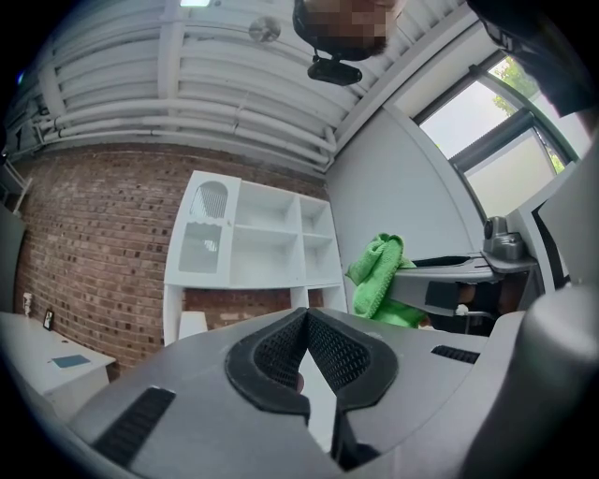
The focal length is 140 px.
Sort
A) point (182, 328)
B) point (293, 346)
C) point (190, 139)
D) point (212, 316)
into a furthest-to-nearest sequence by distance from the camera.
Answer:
point (190, 139) → point (212, 316) → point (182, 328) → point (293, 346)

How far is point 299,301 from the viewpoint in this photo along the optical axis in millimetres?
824

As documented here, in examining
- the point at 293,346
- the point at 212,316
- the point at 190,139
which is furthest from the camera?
the point at 190,139

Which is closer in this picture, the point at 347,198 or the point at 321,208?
the point at 321,208

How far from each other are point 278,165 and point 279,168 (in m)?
0.06

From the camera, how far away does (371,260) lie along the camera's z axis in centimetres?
13.6

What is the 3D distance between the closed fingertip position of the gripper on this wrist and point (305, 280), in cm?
72.8

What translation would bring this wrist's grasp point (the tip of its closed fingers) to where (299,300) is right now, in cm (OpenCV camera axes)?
(-2.1, 32.9, 71.4)

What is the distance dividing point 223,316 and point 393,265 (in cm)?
100.6

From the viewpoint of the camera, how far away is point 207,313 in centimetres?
73.5

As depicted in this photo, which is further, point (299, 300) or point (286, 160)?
point (286, 160)

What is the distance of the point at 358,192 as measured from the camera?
1.28m

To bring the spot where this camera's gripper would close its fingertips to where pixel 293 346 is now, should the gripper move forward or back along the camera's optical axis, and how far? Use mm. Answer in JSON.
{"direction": "back", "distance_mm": 27}

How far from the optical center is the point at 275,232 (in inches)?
33.72

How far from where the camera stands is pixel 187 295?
71.7 cm

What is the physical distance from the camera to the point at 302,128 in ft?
4.57

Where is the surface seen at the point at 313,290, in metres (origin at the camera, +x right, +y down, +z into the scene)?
(0.090, 0.425, 1.110)

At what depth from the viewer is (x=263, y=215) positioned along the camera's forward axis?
1.09 meters

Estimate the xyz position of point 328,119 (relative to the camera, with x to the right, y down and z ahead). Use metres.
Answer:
(0.304, -1.350, 1.304)

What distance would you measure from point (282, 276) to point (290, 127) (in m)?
1.26

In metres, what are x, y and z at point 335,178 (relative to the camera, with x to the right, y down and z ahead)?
(0.402, -0.726, 1.597)

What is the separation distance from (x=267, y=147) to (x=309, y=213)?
805 millimetres

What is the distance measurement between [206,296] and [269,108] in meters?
1.78

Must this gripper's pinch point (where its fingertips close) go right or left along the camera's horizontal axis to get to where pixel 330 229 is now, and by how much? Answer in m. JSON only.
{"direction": "right", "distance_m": 0.214}

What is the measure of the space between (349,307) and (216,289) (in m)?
1.13

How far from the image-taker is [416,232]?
0.82 m
